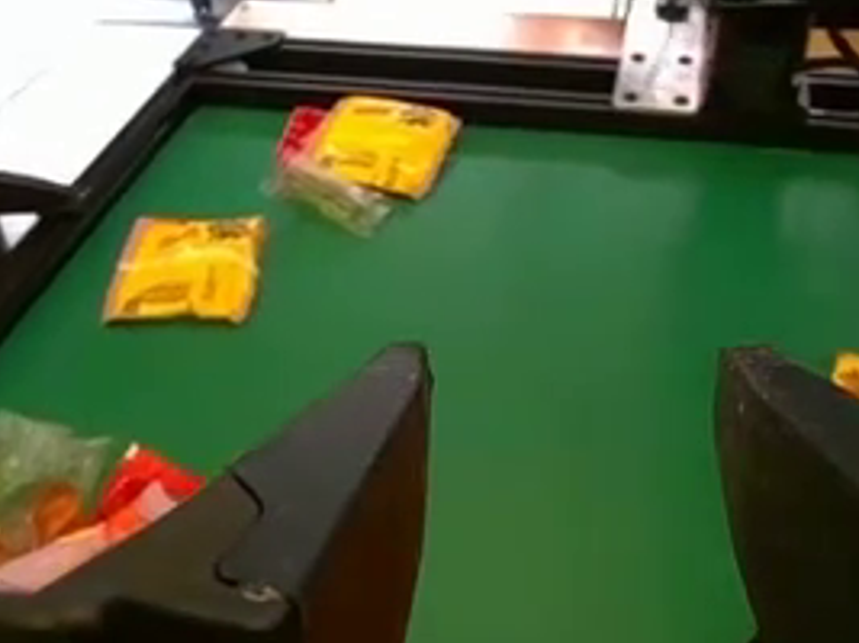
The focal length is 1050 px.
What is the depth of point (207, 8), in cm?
291.9
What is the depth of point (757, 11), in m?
0.599
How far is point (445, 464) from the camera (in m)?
0.431
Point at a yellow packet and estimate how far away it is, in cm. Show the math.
Pixel: (191, 255)
Opposite edges: (121, 266), (259, 270)
Size in the image = √((259 - 121)² + (270 - 266)²) = 138 px
True size ≈ 7.3 cm
Depth = focal length · true size / size in the image = 1050 · 7.3 / 138 = 55.5 cm
